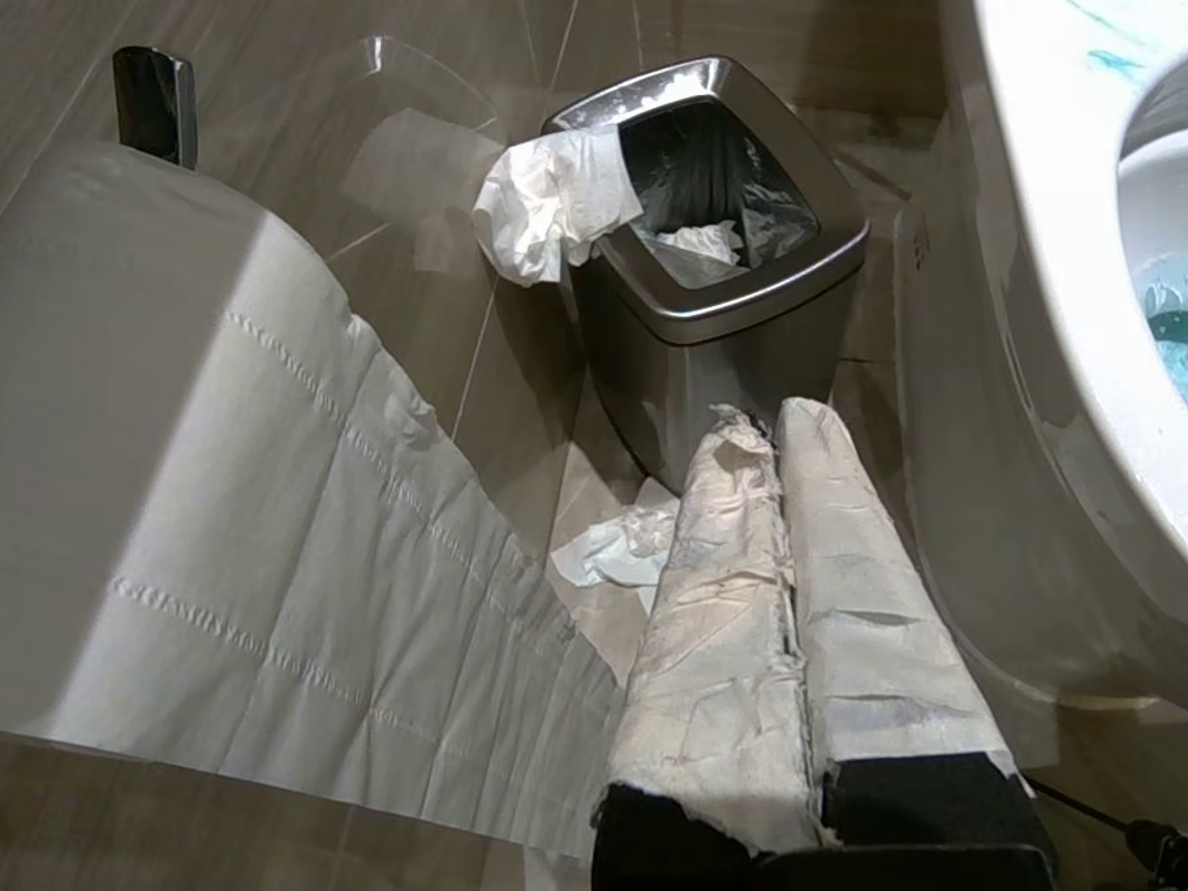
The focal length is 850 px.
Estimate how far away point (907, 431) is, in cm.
88.2
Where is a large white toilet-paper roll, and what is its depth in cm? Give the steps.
Pixel: (199, 575)
Opposite edges: (196, 767), (304, 243)
Size in the image = √((304 − 196)² + (767 − 243)²) = 535 px
True size ≈ 10.5 cm
Depth = focal length × true size / size in the image = 850 × 10.5 / 535 = 16.7 cm
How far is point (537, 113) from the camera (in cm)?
63.6
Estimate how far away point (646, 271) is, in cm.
57.4
